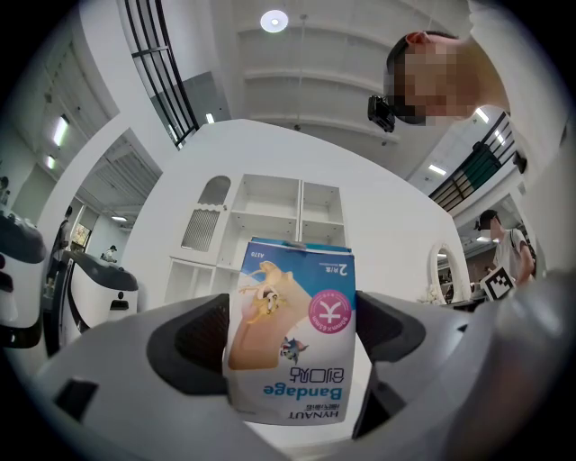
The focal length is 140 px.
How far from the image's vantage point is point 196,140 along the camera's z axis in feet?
5.40

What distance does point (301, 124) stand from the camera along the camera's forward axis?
3811mm

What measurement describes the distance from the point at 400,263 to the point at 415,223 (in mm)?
529

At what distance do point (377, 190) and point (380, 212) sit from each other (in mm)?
294

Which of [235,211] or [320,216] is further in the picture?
[320,216]

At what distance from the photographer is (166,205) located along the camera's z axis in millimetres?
1117

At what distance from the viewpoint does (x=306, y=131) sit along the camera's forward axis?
158.41 inches

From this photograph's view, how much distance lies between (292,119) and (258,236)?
463.3 centimetres

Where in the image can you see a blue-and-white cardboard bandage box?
(290, 325)

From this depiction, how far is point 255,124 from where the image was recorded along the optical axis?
1.80m

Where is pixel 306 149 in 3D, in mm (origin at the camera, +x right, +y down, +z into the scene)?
(189, -978, 1493)

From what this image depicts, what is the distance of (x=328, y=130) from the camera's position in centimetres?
384.9

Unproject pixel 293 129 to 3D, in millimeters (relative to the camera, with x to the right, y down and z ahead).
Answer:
(104, -3404, 3972)

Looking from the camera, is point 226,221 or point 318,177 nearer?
point 226,221

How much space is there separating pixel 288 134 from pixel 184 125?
1.97 meters

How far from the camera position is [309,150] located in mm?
1482

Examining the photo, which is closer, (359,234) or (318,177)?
(359,234)

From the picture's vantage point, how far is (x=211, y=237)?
0.66 metres
